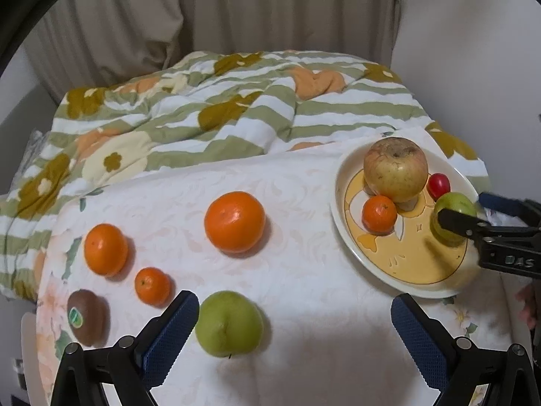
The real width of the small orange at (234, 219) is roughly 6 cm.
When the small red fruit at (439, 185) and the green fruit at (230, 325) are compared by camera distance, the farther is the small red fruit.
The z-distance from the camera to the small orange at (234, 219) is 19 cm.
